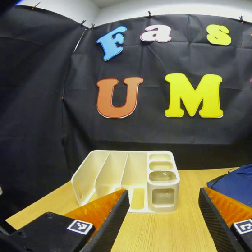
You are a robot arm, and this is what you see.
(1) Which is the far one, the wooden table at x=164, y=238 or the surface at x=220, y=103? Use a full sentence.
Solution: Of the wooden table at x=164, y=238 and the surface at x=220, y=103, the more remote from the camera is the surface at x=220, y=103.
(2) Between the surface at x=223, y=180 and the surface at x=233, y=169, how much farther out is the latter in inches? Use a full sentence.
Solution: The depth gap between the surface at x=223, y=180 and the farther surface at x=233, y=169 is 8.2 inches.
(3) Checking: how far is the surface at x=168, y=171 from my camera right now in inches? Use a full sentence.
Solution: From where the picture was taken, the surface at x=168, y=171 is about 16.9 inches away.
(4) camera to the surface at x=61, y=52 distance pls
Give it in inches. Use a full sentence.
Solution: The surface at x=61, y=52 sits 36.2 inches from the camera.
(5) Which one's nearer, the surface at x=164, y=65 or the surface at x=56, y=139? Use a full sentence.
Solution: Comparing how far the surface at x=164, y=65 and the surface at x=56, y=139 are from the camera, the nearer is the surface at x=164, y=65.
